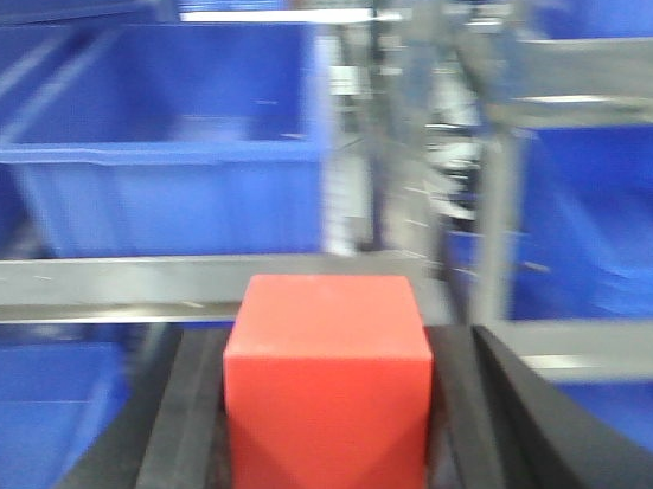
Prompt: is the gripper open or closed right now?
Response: it looks closed around the block between its fingers.

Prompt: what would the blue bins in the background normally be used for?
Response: storing or sorting items

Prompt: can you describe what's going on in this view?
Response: a red-orange block is at the bottom of the view between two dark gripper fingers. behind it, out of focus, there's a metal rack or frame with several blue plastic bins in it.

Prompt: Find the distance between pixel <290, 471> and the camera. Report lengths in m.
Response: ~0.103 m

Prompt: What depth does the camera see the red block at pixel <327, 364> at? Report lengths in m.
Response: ~0.095 m

